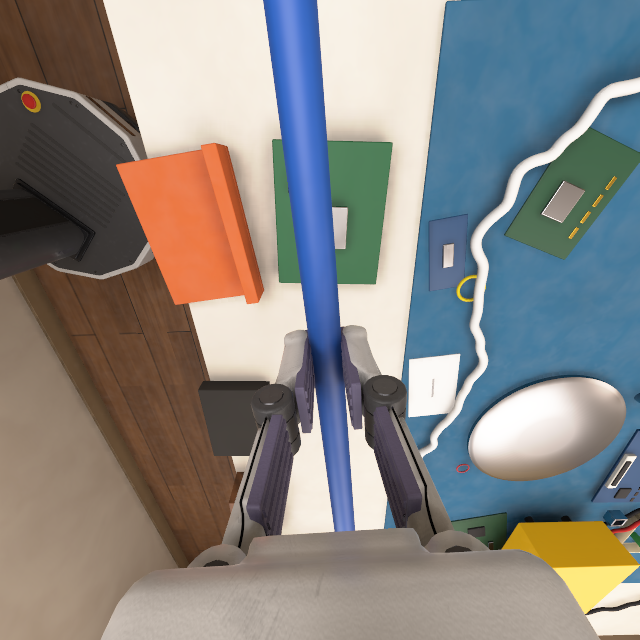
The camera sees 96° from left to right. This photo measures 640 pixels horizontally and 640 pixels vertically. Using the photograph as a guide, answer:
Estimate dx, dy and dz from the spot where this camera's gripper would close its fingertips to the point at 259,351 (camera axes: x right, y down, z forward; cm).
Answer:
(-12.3, 4.1, 42.7)

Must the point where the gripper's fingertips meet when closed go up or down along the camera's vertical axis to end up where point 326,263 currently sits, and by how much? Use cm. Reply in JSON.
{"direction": "up", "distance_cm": 4.3}

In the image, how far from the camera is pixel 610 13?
0.335 m

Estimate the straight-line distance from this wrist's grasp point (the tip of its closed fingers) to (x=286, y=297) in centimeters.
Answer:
38.3

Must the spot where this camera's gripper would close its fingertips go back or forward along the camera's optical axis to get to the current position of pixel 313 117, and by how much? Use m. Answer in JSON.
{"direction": "back", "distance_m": 0.045}

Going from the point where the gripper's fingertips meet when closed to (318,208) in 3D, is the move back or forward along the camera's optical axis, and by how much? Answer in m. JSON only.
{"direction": "back", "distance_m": 0.033}

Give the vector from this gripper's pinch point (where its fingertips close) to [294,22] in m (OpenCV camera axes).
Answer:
(-0.011, -0.104, -0.056)

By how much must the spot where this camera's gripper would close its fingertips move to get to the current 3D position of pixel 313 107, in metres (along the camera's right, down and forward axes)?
(-0.006, -0.088, -0.046)

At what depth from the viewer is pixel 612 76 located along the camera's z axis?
362mm

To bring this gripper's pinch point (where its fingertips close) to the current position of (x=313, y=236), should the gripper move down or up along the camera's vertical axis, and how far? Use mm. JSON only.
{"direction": "up", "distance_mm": 52}

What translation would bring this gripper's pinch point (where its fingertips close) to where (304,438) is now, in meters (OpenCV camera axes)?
(-0.041, 0.261, 0.543)

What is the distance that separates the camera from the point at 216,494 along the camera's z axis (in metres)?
2.046

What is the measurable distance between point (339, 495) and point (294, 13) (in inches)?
8.72

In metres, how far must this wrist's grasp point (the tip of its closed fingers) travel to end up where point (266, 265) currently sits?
0.375

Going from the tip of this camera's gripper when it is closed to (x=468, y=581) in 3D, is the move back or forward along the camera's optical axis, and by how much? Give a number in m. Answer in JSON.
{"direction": "back", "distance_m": 0.093}

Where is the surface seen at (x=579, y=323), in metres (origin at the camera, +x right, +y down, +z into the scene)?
(0.484, 0.007, 0.530)

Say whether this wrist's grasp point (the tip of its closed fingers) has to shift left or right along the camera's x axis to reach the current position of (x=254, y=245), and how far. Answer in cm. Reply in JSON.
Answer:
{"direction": "left", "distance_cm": 11.1}

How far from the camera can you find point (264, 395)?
0.329 ft
